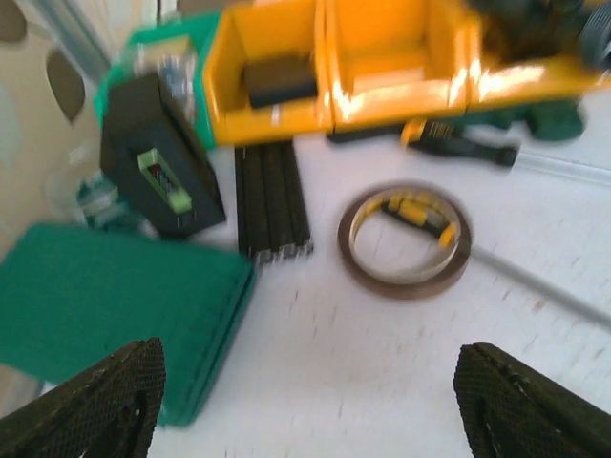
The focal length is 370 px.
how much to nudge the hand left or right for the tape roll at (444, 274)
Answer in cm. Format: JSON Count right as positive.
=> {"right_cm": 9.0}
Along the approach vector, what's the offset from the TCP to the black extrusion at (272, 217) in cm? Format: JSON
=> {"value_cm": 22.2}
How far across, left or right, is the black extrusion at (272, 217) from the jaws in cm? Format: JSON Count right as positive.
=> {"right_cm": -3.6}
